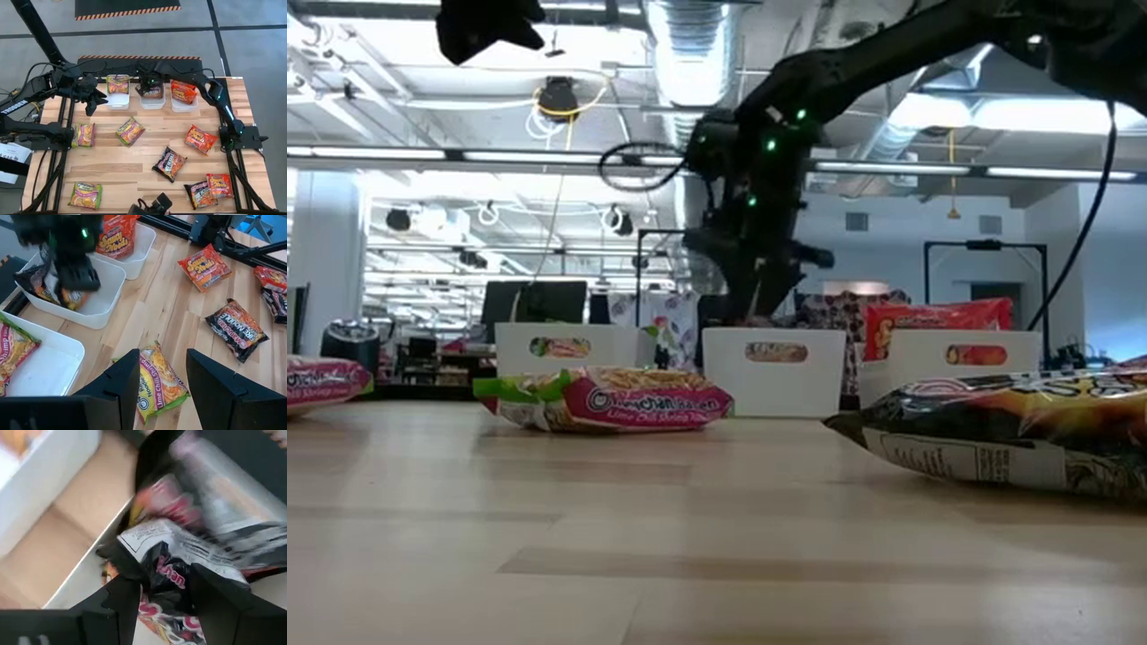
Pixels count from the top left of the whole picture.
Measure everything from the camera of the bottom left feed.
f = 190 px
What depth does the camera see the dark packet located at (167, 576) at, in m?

0.088 m

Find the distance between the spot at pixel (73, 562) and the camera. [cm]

20.3 cm

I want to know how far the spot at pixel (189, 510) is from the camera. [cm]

11.6 cm

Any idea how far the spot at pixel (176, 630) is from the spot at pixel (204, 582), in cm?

3.3 cm

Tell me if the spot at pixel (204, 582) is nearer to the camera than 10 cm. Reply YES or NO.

YES

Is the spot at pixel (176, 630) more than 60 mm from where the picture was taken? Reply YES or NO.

YES

